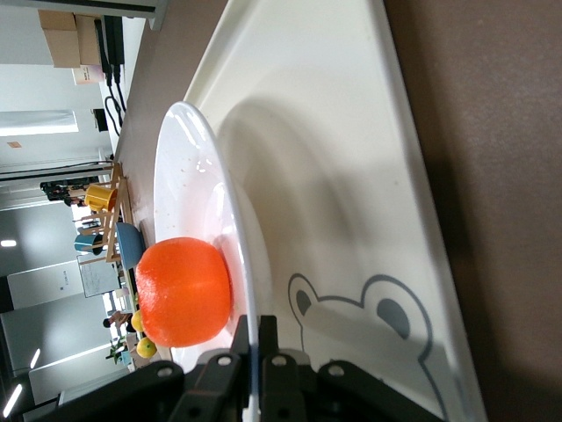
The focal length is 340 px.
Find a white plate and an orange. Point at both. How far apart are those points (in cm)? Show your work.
White plate: at (196, 202), depth ~ 26.6 cm
Orange: at (182, 274), depth ~ 20.5 cm
Offset in the image plane ~ 4.6 cm
Depth offset = 26.6 - 20.5 = 6.1 cm
Distance = sqrt(offset in the image plane**2 + depth offset**2) = sqrt(4.6**2 + 6.1**2) = 7.6 cm
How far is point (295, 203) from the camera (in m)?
0.19
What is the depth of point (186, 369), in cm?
27.1
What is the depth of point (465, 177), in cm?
10.2
